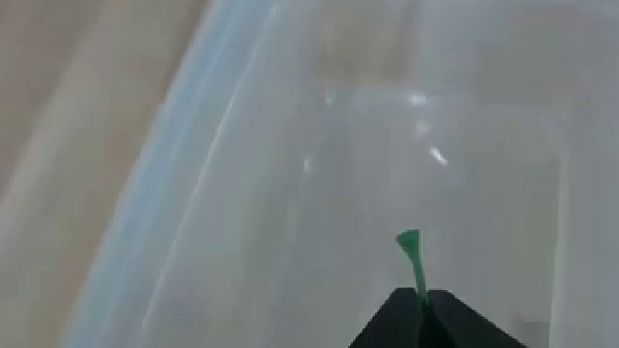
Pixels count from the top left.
<question>At what distance from the camera does the spot at pixel (570,295) appear?
A) 75 centimeters
B) 43 centimeters
C) 14 centimeters
D) 25 centimeters</question>
<answer>C</answer>
<question>Give the depth of the spot at pixel (616,156) relative to the camera.
A) 27 centimeters
B) 46 centimeters
C) 10 centimeters
D) 16 centimeters</question>
<answer>D</answer>
<question>Let me know the depth of the spot at pixel (519,127).
A) 17 centimeters
B) 59 centimeters
C) 32 centimeters
D) 110 centimeters</question>
<answer>A</answer>
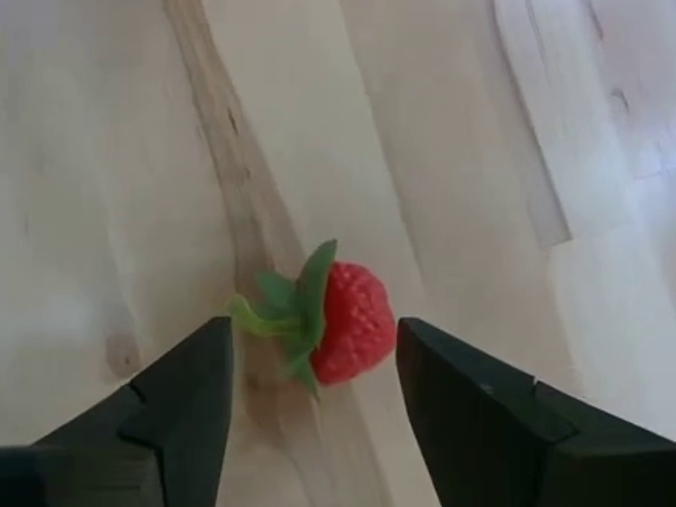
<question>At what distance from the camera does the spot at pixel (461,192) appear?
A) 12 centimeters
B) 17 centimeters</question>
<answer>B</answer>
<question>Give the depth of the spot at pixel (174,462) relative to the camera.
A) 6 centimeters
B) 3 centimeters
C) 1 centimeter
D) 2 centimeters</question>
<answer>A</answer>
<question>Let me know the depth of the spot at pixel (544,294).
A) 12 centimeters
B) 17 centimeters</question>
<answer>B</answer>
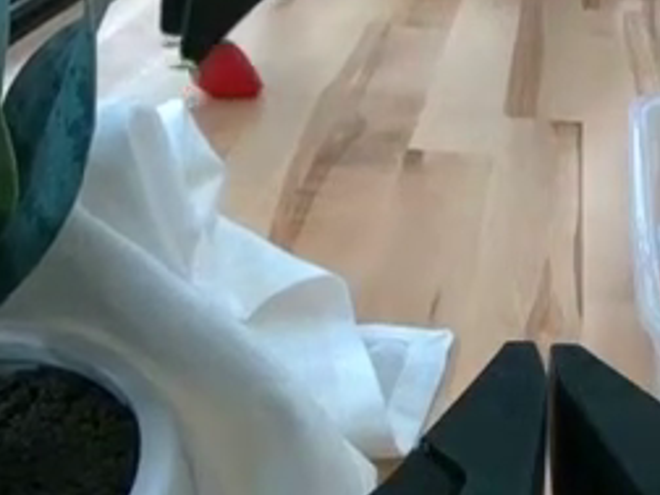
<question>At what distance from the camera does the spot at pixel (629,37) appear?
A) 12 centimeters
B) 20 centimeters
C) 33 centimeters
D) 56 centimeters</question>
<answer>D</answer>
<question>Give the depth of the spot at pixel (260,90) relative to the camera.
A) 14 centimeters
B) 51 centimeters
C) 27 centimeters
D) 98 centimeters</question>
<answer>B</answer>
<question>Let me know the depth of the spot at pixel (323,37).
A) 58 centimeters
B) 109 centimeters
C) 207 centimeters</question>
<answer>A</answer>
